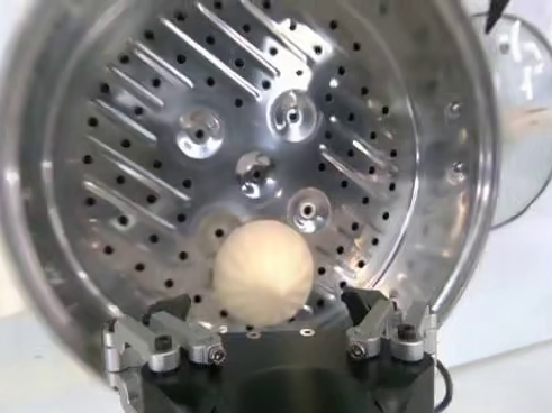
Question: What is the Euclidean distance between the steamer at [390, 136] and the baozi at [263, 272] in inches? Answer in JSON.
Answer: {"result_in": 6.3}

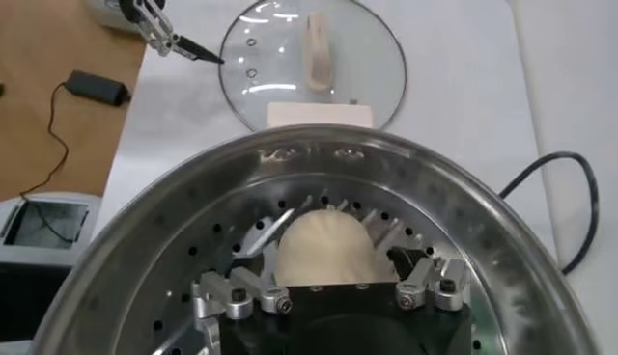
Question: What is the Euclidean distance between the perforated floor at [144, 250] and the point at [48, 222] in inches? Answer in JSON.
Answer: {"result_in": 36.0}

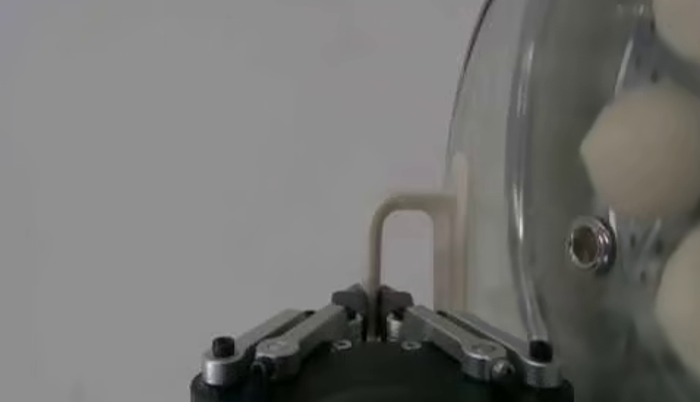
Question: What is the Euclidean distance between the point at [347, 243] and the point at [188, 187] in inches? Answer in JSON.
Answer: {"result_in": 7.3}

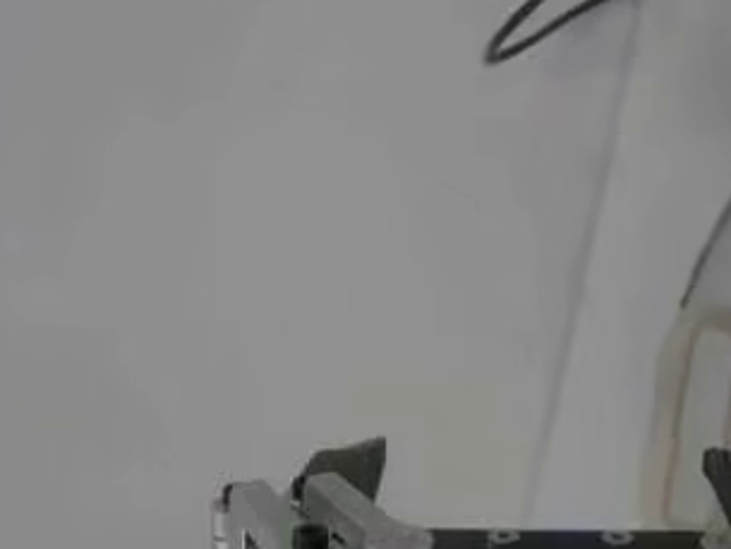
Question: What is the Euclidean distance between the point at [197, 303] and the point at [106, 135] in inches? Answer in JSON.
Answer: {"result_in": 5.2}

